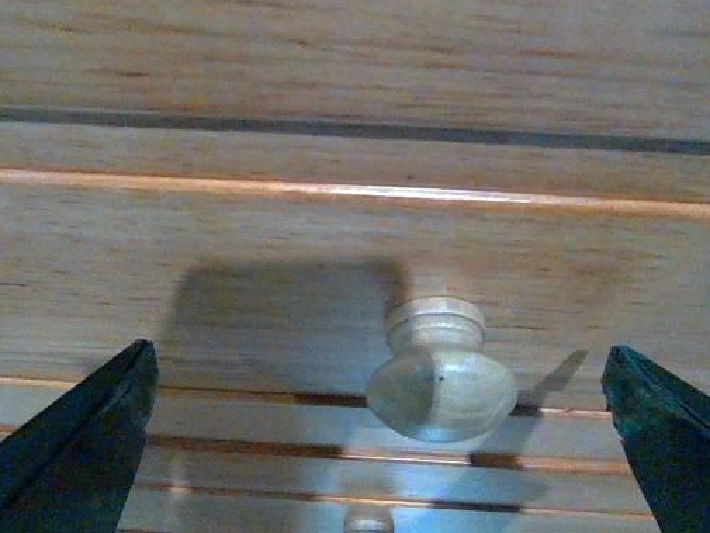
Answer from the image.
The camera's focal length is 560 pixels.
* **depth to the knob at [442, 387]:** 3.5 in
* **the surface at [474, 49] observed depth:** 2.4 in
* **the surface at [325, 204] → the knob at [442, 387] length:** 1.3 in
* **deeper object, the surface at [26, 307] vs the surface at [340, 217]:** the surface at [26, 307]
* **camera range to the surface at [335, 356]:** 4.5 in
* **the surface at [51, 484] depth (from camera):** 2.7 in
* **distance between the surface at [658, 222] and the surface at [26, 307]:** 4.2 in
